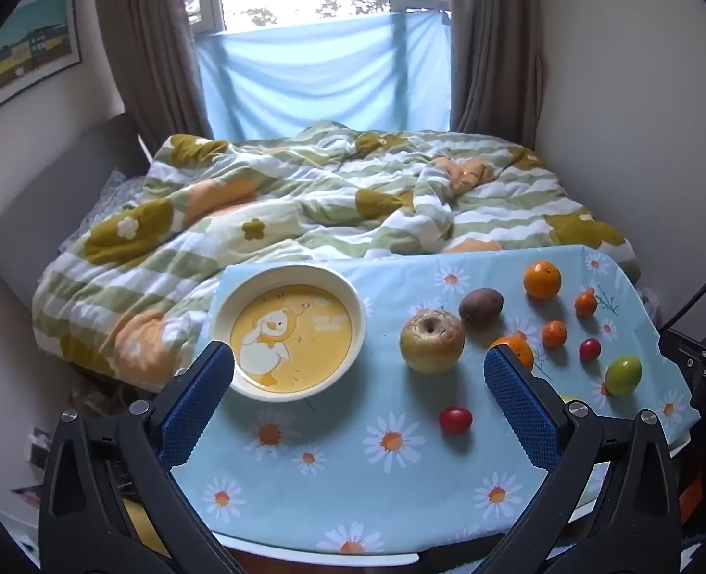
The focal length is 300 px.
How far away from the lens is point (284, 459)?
0.276 meters

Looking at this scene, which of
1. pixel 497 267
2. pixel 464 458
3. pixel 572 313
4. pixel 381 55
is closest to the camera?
pixel 464 458

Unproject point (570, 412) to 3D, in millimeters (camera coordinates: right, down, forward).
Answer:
(62, 38, 63)

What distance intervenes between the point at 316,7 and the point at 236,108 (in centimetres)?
69.3

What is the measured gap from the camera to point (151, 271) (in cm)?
69.9

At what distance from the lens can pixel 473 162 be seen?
0.933m

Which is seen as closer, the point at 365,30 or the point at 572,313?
the point at 572,313

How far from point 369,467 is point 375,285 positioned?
249 millimetres

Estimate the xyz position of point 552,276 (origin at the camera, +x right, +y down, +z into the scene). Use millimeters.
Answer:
(275, -9, 344)

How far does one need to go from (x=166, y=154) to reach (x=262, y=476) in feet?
3.763

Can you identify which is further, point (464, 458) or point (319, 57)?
point (319, 57)

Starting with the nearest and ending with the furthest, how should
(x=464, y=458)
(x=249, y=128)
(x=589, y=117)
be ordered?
(x=464, y=458) → (x=589, y=117) → (x=249, y=128)

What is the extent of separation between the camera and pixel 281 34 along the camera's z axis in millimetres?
1028

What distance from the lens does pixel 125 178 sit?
3.474ft

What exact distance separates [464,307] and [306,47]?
145.0cm

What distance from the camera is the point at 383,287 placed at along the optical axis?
16.59 inches

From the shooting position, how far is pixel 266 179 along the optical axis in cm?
91.0

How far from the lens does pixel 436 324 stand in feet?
1.014

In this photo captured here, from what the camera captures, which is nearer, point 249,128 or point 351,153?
point 351,153

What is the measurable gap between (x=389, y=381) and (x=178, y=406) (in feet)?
0.938

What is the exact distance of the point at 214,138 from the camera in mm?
1352

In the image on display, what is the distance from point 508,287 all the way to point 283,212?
0.625 metres

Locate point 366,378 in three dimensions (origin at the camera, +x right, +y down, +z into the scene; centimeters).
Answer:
(1.5, 10.7, 33.4)
